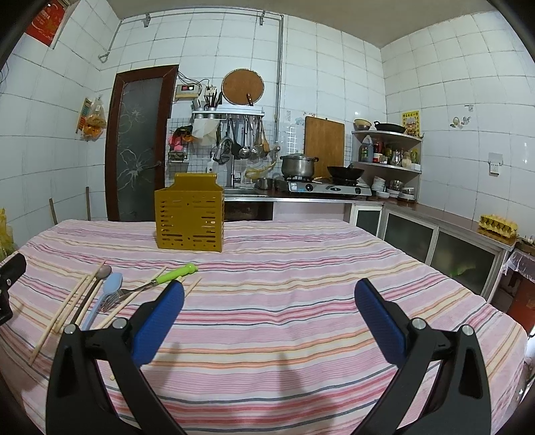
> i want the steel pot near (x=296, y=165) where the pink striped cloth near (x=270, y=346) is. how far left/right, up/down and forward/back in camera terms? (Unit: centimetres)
19.5 left / 51.5 down / 121.7 back
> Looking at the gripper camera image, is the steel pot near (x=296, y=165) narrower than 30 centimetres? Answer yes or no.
Yes.
